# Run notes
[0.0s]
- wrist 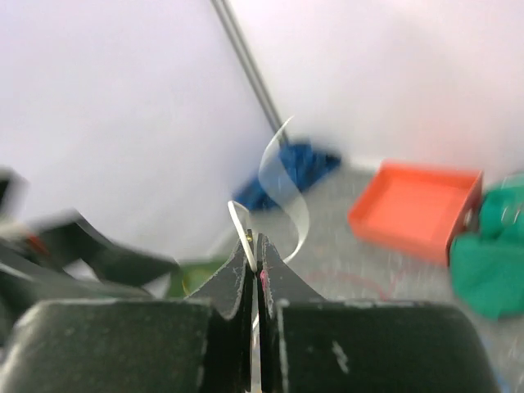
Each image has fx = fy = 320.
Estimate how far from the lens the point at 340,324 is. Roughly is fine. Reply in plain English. Estimated at 32mm.
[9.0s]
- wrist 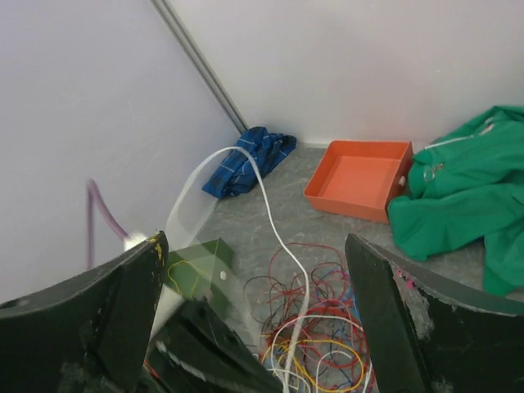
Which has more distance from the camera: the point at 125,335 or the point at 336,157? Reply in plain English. I'd go with the point at 336,157.
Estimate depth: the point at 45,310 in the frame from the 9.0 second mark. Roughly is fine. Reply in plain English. Around 67mm.
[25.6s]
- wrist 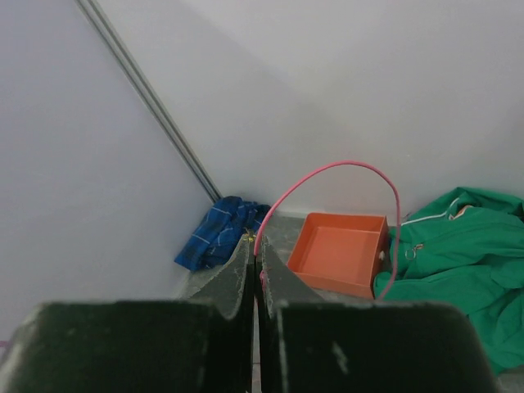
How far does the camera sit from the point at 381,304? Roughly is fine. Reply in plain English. I'd estimate 34mm.
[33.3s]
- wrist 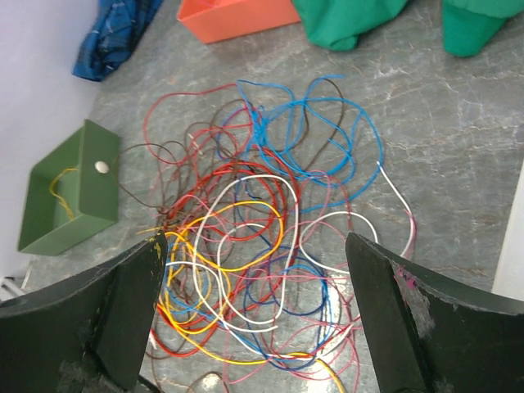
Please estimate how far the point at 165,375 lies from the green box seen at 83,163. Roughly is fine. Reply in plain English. It comes to 339mm.
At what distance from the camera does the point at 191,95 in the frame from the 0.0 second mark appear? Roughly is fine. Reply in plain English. It's about 791mm away.
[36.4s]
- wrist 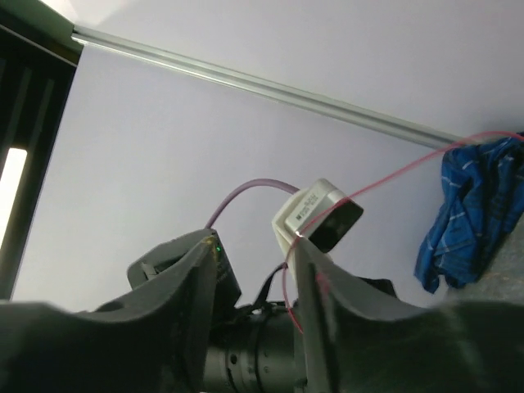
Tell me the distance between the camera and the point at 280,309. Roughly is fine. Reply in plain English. 224mm or so.
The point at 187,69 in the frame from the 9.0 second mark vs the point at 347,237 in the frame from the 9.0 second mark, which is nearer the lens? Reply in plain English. The point at 347,237 in the frame from the 9.0 second mark.
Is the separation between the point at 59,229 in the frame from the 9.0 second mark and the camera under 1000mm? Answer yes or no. yes
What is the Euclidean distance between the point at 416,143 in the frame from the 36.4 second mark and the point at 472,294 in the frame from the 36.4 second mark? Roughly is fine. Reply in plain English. approx 293mm
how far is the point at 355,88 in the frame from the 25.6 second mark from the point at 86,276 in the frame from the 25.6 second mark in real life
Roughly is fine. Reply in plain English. I'd say 722mm.
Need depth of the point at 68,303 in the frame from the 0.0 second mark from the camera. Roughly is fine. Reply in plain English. Approximately 34mm.
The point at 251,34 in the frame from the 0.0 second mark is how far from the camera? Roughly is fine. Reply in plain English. Close to 801mm.
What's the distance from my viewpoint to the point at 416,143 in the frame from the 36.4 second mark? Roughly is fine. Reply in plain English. Estimated at 623mm.
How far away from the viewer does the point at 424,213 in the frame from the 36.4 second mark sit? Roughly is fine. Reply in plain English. Estimated at 626mm.
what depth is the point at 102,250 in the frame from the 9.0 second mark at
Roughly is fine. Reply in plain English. Close to 812mm.
